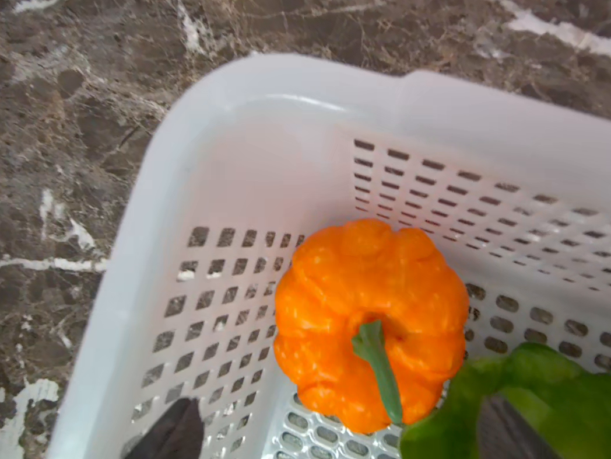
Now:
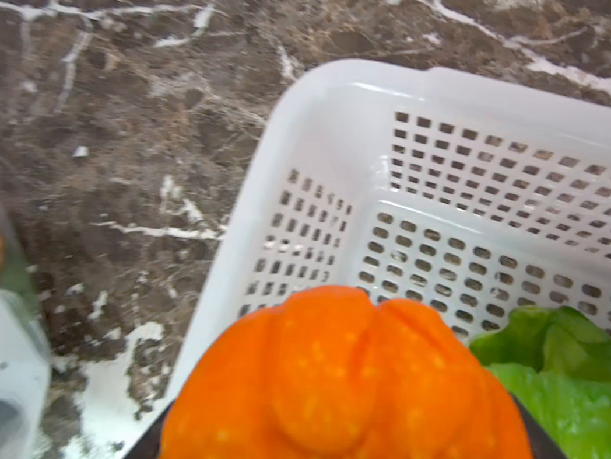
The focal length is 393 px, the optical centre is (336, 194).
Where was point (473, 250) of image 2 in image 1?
hidden
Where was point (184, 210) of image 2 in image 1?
[71, 235]
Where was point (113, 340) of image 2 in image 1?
out of view
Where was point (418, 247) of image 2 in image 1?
hidden
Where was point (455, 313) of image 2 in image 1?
hidden
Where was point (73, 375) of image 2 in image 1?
out of view
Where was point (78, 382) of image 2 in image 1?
out of view
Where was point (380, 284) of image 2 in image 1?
hidden
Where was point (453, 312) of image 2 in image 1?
hidden
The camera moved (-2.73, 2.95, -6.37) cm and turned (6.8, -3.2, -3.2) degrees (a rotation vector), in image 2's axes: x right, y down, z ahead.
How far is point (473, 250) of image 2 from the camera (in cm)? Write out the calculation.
In image 1: hidden, so can't triangulate
Estimated depth ≈ 24.5 cm
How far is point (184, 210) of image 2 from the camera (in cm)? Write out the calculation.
In image 1: (71, 235)
Lens distortion: small
With the camera's turn undone = (71, 235) rotated by (-6.8, 3.2, 3.2) degrees = (95, 266)
Parallax in x = 95 - 184 = -89 px
Pixels from centre = 95 - 336 = -241 px
Depth = (focal length × move right - pixels from centre × move ahead) / parallax = (393 × (-2.73) - (-241) × (-6.37)) / (-89) = (-1072.89 - 1535.17) / (-89) = -2608.06 / (-89) = 29.3 cm
